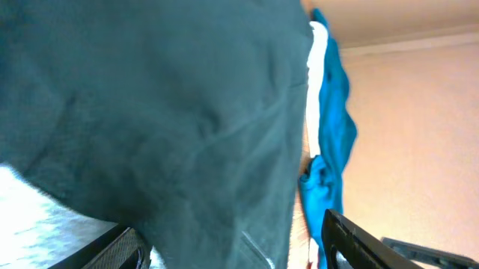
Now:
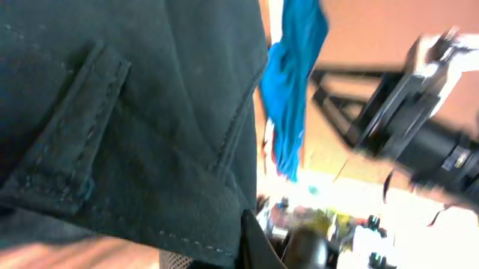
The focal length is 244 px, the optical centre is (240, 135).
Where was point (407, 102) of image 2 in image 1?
out of view
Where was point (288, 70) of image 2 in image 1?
[328, 184]
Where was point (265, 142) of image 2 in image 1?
[310, 263]
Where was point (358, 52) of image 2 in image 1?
[391, 156]
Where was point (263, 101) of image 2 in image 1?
[307, 219]
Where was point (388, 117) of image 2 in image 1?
out of view
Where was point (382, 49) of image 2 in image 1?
[416, 154]
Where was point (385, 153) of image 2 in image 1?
out of view
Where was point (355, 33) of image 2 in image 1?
[385, 138]
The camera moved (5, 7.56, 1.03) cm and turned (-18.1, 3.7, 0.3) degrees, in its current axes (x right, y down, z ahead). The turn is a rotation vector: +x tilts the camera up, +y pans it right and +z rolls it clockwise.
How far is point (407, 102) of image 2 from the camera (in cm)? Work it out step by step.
Same point in image 1: out of view, so can't triangulate
Depth by eye ≈ 19.4 cm
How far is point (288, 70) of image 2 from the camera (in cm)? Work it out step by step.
Same point in image 1: (328, 184)
Lens distortion: small
With the camera's turn undone = (328, 184) rotated by (18.1, -3.7, -0.3) degrees = (310, 106)
Parallax in y = 106 − 70 = 36 px
Pixels from centre = 106 − 135 = -29 px
Depth = (focal length × move down − pixels from centre × move ahead) / parallax = (244 × 7.56 − (-29) × 1.03) / 36 = (1844.64 − (-29.87)) / 36 = 1874.51 / 36 = 52.1 cm
